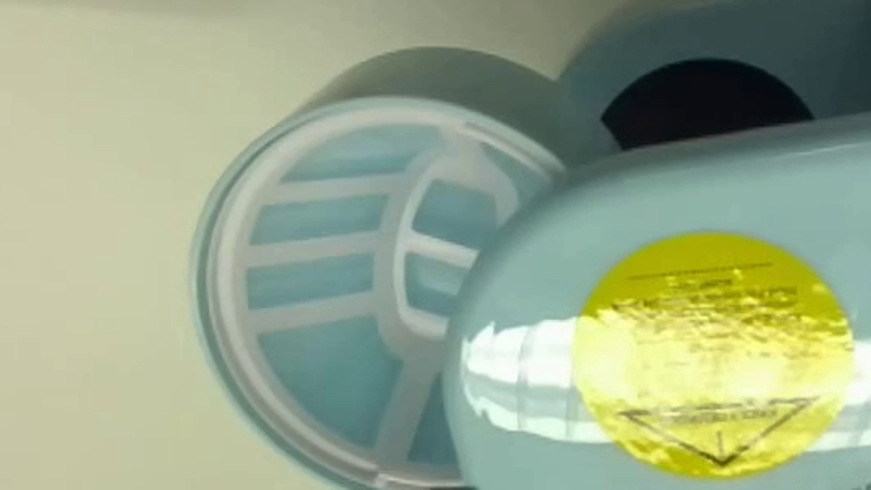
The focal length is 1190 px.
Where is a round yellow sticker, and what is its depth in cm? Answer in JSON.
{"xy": [714, 343], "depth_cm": 27.7}
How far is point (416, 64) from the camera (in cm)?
30.9
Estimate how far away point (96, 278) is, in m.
0.533
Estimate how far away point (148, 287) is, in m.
0.533
